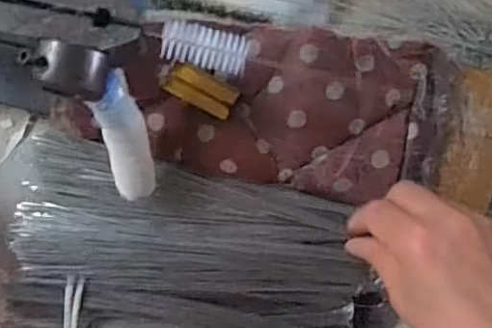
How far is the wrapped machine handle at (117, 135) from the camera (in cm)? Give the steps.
Opposite edges: (108, 74), (150, 196)
Actual span ≈ 7.7 cm
Span in pixels = √((150 - 108)² + (196 - 74)²) = 129 px
Focal length ≈ 600 px
Depth = focal length · actual span / span in pixels = 600 · 7.7 / 129 = 35.8 cm
